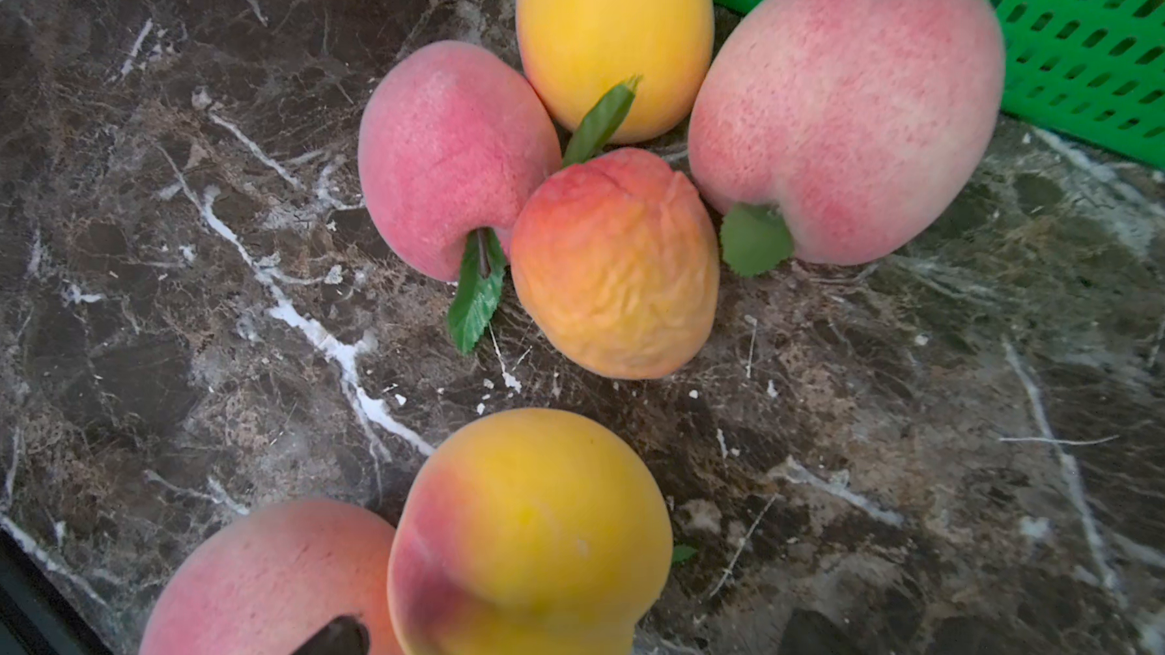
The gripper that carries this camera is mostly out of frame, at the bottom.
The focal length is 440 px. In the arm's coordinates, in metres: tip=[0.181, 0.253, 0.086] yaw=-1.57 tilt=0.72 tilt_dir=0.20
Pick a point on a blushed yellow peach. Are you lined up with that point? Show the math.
Blushed yellow peach: at (529, 559)
Going straight down, the gripper lands at: (585, 625)
Offset right in the image ≈ -0.011 m
Offset up in the image ≈ 0.014 m
Image right, in the arm's axes = (cos(yaw), sin(yaw)) = (cos(-1.57), sin(-1.57)) = (0.001, -1.000)
Image up, in the arm's axes = (-sin(yaw), cos(yaw)) = (1.000, 0.001)
Move = offset right * image right + offset up * image up = -0.011 * (0.001, -1.000) + 0.014 * (1.000, 0.001) = (0.014, 0.011) m
Target = tip + move = (0.181, 0.253) + (0.014, 0.011) = (0.195, 0.264) m
Length of the move = sqrt(0.014^2 + 0.011^2) = 0.018 m
Lined up (within 0.02 m)? 0.018 < 0.02, so yes
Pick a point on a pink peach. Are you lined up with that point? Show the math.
Pink peach: at (258, 607)
Going straight down, the gripper lands at: (585, 625)
Offset right in the image ≈ -0.086 m
Offset up in the image ≈ 0.000 m
Image right, in the arm's axes = (cos(yaw), sin(yaw)) = (cos(-1.57), sin(-1.57)) = (0.001, -1.000)
Image up, in the arm's axes = (-sin(yaw), cos(yaw)) = (1.000, 0.001)
Move = offset right * image right + offset up * image up = -0.086 * (0.001, -1.000) + 0.000 * (1.000, 0.001) = (0.000, 0.086) m
Target = tip + move = (0.181, 0.253) + (0.000, 0.086) = (0.181, 0.339) m
Length of the move = sqrt(0.000^2 + 0.086^2) = 0.086 m
Lined up (within 0.02 m)? 0.086 >= 0.02, so no
